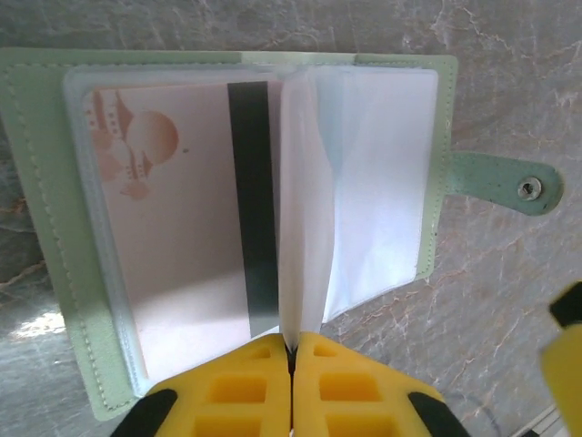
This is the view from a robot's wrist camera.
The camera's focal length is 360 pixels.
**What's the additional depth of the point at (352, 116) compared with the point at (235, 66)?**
2.3 cm

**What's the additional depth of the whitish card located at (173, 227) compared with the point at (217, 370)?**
3.0 cm

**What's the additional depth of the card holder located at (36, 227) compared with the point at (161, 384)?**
2.3 cm

